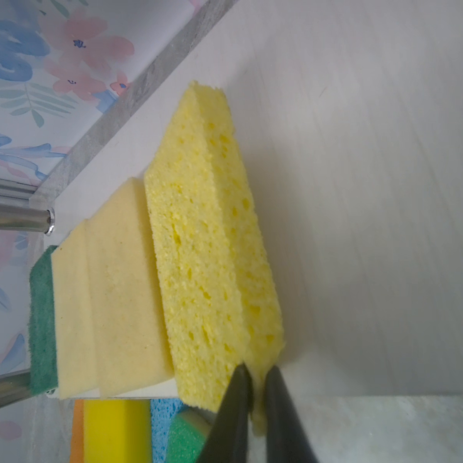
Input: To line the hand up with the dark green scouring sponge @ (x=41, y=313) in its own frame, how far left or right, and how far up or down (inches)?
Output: 8 to the left / 3 down
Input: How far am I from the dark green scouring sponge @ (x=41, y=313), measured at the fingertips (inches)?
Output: 10
